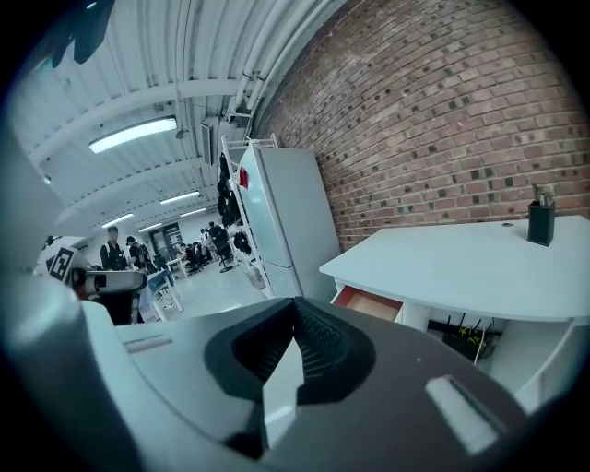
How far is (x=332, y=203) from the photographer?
46.94 inches

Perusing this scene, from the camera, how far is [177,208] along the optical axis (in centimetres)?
428.5

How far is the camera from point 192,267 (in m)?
4.752

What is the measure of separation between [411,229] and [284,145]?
4.999ft

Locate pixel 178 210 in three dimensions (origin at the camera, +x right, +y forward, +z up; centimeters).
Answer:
(-437.6, 429.6, 73.7)

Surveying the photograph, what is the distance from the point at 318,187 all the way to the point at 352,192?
271 millimetres

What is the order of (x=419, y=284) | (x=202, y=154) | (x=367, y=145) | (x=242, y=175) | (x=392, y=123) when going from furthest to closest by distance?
(x=202, y=154), (x=242, y=175), (x=367, y=145), (x=392, y=123), (x=419, y=284)

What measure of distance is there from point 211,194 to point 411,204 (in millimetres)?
5451

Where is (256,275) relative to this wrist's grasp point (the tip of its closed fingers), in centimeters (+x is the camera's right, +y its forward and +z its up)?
(-51.8, 170.3, -55.8)

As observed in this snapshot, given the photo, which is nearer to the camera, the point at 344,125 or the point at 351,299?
the point at 351,299

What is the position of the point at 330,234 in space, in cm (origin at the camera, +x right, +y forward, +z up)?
(28.9, 112.5, -3.5)

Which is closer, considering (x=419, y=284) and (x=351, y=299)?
(x=419, y=284)

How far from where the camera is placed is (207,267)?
479.2 cm

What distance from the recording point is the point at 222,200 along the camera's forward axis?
2.375 m

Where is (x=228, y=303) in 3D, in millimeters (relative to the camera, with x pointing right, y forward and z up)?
(-1040, 1892, -1139)

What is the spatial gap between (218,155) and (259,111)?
4.379 ft

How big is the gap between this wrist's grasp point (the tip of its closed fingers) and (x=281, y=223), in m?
0.779

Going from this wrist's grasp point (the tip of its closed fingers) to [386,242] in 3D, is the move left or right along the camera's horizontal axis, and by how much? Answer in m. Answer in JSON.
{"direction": "right", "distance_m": 0.473}

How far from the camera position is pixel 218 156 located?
95.53 inches

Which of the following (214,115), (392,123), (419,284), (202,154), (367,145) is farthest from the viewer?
(202,154)

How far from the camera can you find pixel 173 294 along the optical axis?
1.835 m

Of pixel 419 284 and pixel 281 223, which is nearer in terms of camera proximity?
pixel 419 284

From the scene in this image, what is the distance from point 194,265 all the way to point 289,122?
6.013 meters

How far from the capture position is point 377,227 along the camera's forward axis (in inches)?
35.53

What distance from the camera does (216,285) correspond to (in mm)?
2824

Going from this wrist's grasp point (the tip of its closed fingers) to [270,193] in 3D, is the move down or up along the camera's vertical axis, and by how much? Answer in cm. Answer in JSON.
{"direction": "up", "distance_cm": 28.6}

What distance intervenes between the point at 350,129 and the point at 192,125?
8.085 feet
